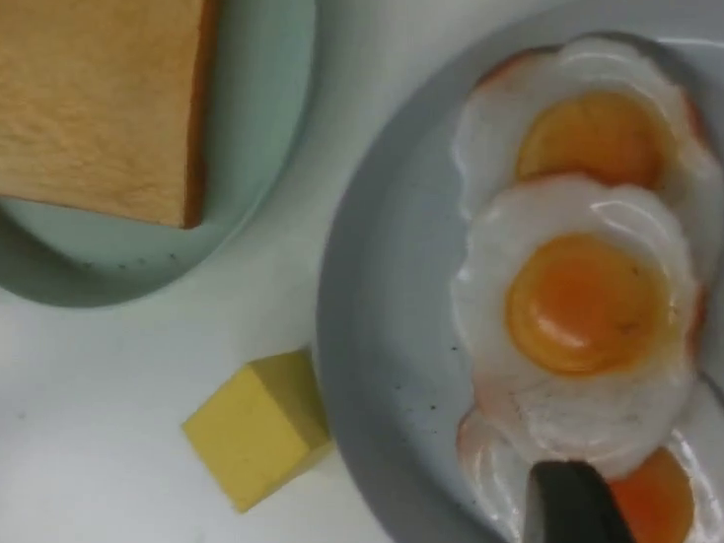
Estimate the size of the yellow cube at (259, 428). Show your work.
Real span: about 4.3 cm
Edge pixels: (206, 465), (317, 389)
Span in pixels = sqrt((317 - 206)^2 + (465 - 389)^2) = 135 px
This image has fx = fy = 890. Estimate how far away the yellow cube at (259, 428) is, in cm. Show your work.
Depth = focal length * real span / span in pixels = 890 * 4.3 / 135 = 28.3 cm
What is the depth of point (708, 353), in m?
0.252
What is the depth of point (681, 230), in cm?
24.2
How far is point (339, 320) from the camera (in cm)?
29.1
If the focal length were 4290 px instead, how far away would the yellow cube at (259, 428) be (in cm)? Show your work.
Depth = focal length * real span / span in pixels = 4290 * 4.3 / 135 = 136.6 cm
